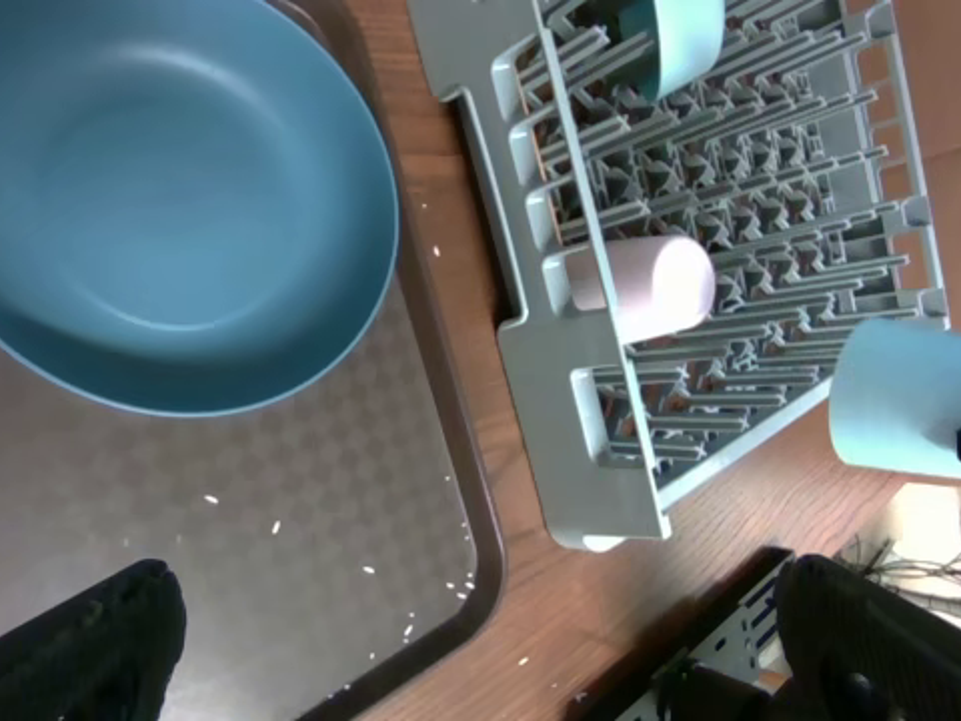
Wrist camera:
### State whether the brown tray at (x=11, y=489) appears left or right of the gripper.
left

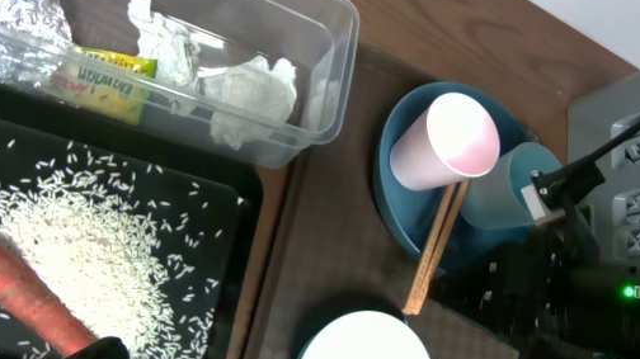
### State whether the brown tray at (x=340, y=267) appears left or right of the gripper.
right

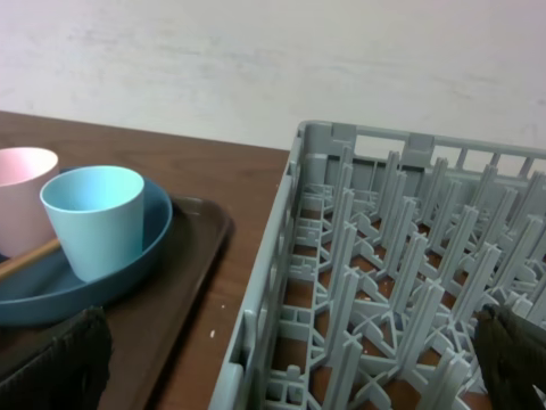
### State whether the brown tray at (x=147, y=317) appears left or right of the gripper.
left

